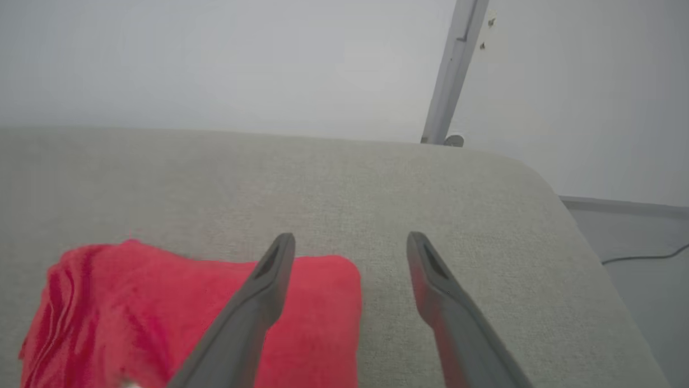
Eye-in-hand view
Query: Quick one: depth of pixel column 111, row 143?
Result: It's about 14.5 inches away.
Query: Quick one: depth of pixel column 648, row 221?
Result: It's about 27.4 inches away.
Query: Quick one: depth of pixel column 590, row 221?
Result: It's about 27.5 inches away.
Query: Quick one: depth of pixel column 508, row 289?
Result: It's about 9.3 inches away.
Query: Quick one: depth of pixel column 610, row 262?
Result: It's about 24.6 inches away.
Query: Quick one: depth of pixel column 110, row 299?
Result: It's about 6.8 inches away.
